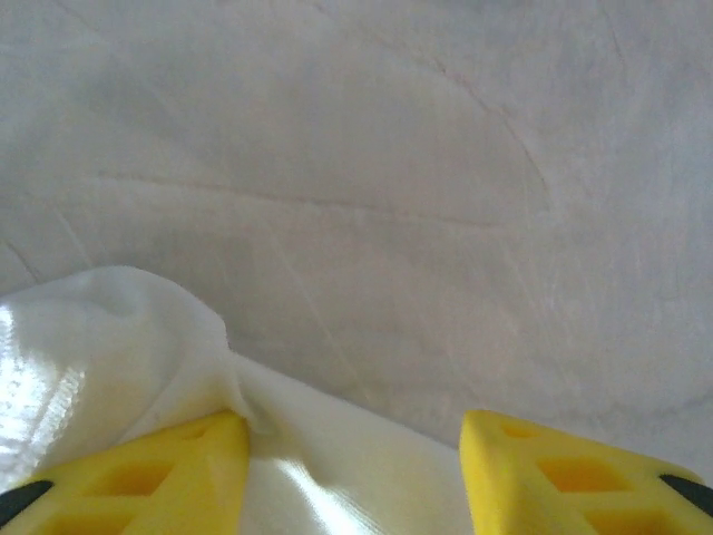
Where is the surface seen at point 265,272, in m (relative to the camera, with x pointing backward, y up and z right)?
(-0.100, -0.001, -0.019)

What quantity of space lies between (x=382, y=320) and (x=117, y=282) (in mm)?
60

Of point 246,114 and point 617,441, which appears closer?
point 246,114

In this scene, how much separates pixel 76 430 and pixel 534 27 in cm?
15.4

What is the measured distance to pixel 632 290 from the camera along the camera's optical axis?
0.141 m

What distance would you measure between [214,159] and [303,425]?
61 millimetres

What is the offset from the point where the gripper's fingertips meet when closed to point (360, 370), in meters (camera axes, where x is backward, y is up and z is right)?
(-0.015, 0.010, 0.002)

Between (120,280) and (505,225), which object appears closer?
(120,280)

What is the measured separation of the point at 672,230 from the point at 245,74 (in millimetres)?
146

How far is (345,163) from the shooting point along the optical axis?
107mm

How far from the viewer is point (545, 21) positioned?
0.428 feet

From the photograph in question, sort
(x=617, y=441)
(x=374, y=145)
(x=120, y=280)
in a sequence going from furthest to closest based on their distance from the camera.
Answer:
(x=617, y=441) → (x=374, y=145) → (x=120, y=280)

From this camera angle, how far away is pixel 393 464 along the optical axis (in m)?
0.103

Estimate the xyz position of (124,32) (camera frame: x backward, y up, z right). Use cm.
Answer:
(-9.1, 5.0, -4.7)

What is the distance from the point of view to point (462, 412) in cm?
11.8

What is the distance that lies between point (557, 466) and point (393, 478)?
0.139 feet

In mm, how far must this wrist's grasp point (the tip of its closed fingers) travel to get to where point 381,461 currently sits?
15

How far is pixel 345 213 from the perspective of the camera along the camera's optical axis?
107mm

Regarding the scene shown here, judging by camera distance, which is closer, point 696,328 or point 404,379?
point 404,379

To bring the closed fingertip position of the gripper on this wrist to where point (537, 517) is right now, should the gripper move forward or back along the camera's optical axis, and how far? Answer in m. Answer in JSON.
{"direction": "back", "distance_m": 0.034}

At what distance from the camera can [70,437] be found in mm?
76

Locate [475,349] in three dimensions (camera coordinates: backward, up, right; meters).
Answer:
(-0.119, -0.022, 0.034)

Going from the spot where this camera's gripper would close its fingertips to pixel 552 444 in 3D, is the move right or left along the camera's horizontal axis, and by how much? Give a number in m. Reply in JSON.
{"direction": "right", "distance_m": 0.034}

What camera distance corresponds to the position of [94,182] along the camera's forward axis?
0.290 ft

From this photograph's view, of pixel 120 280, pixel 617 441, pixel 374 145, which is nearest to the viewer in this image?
pixel 120 280

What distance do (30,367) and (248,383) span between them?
0.039 meters

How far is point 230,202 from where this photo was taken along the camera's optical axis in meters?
0.098
